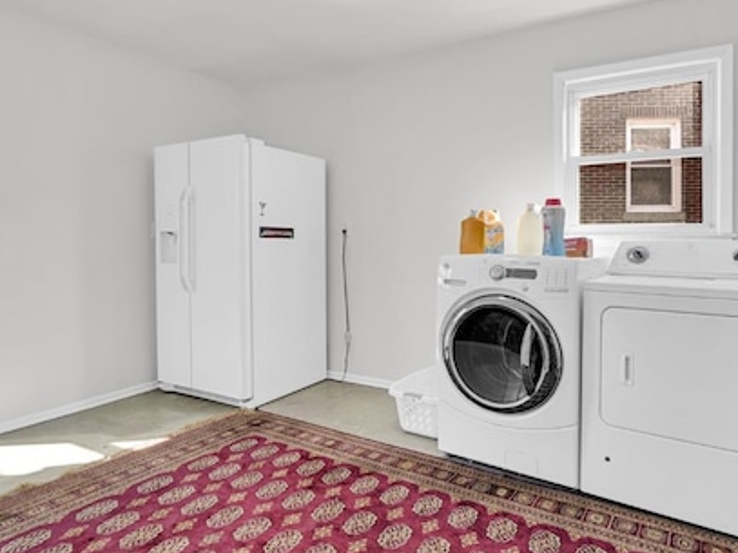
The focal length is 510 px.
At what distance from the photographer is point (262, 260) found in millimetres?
3266

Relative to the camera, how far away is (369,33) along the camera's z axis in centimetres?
309

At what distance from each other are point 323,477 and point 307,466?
0.14 m

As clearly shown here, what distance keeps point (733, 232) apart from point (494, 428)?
5.07 ft

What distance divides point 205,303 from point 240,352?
1.34 feet

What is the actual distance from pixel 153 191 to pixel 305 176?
107 centimetres

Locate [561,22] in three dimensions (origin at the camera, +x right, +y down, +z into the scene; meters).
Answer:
(1.12, -1.48, 2.80)

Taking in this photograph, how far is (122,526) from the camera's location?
2.00 m

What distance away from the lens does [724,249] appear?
6.87 feet

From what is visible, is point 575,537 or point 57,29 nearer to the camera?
point 575,537

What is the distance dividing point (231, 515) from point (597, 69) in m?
2.79

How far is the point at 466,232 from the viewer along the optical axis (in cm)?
267

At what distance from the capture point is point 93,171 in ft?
11.1

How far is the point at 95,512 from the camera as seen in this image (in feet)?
6.94

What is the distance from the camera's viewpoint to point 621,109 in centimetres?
278

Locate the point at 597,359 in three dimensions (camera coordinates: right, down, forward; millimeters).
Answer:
(897, 325, 1911)

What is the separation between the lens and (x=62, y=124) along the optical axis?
3.22 meters

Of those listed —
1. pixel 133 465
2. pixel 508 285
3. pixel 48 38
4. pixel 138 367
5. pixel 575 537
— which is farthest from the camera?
pixel 138 367

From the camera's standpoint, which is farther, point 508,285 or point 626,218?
point 626,218

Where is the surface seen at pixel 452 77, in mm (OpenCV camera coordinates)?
(551, -1292, 3210)

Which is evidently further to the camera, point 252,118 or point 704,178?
point 252,118

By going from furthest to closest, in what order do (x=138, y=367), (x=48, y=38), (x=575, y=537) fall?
1. (x=138, y=367)
2. (x=48, y=38)
3. (x=575, y=537)

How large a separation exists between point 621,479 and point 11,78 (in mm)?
3623
